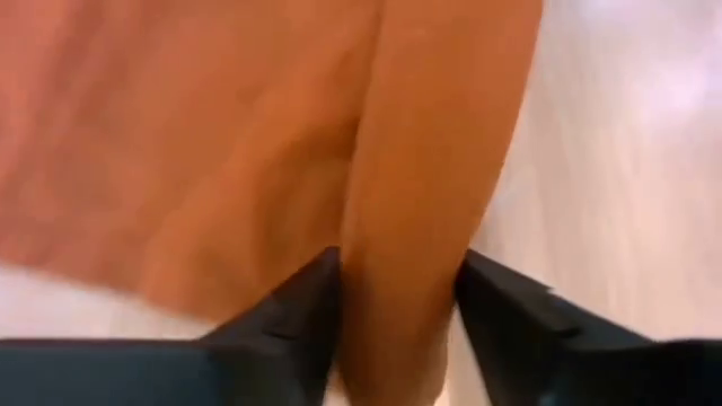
Q1. Move the end effector until it points at the fabric at column 237, row 134 — how far in each direction, sideways and vertical in meters? Answer in JSON. Count right and up as positive.
A1. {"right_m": -0.052, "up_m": 0.037}

Q2. How deep is the fabric at column 237, row 134 relative to the fingertips, in the gripper's pointing direction in meters? Answer in JSON.
A2. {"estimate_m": 0.025}

